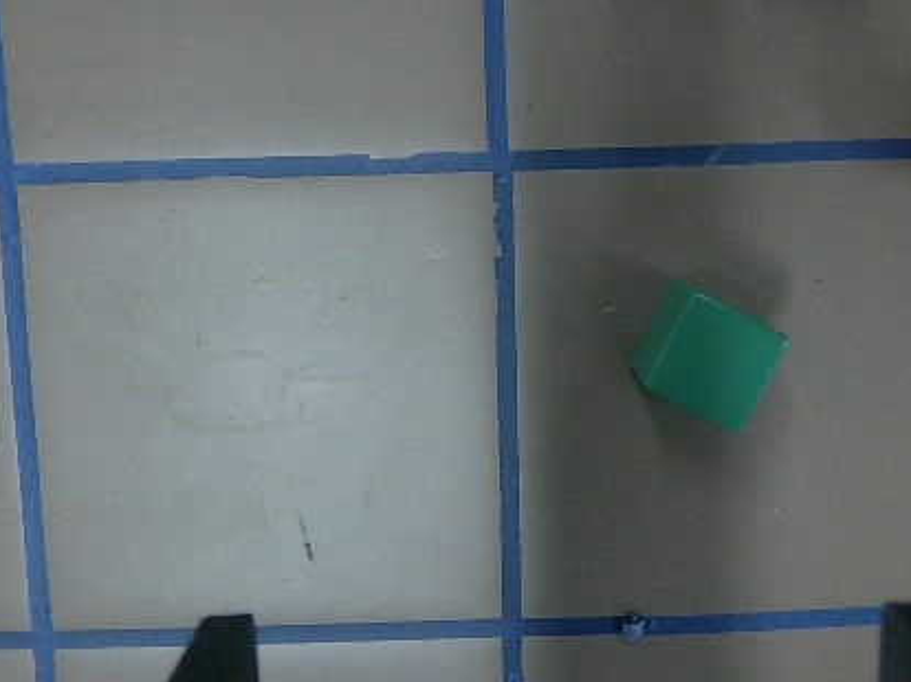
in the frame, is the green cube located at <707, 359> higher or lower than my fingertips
higher
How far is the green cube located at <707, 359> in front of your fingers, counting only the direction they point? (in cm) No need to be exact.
29 cm
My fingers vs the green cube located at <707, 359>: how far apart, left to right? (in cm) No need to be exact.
9 cm right
